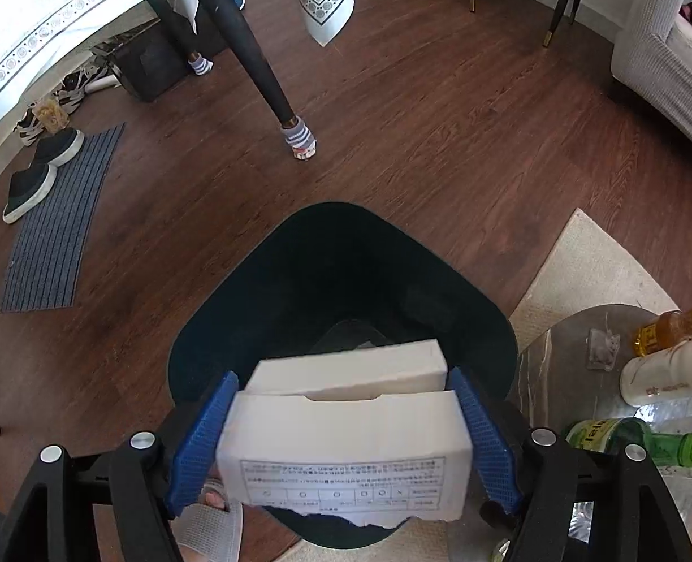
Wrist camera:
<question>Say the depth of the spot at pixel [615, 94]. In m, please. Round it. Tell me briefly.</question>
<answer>0.71 m, roughly.</answer>
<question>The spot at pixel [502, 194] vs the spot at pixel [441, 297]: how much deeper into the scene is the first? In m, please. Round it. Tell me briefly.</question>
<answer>About 0.30 m further away.</answer>
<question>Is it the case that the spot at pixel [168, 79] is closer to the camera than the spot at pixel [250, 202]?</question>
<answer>no</answer>
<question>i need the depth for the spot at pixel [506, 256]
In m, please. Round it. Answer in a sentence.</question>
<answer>I'd say 0.56 m.</answer>
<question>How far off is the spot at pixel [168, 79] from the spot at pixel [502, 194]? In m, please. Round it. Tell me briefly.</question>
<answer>~0.95 m</answer>
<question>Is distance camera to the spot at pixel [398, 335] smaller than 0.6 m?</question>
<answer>yes</answer>
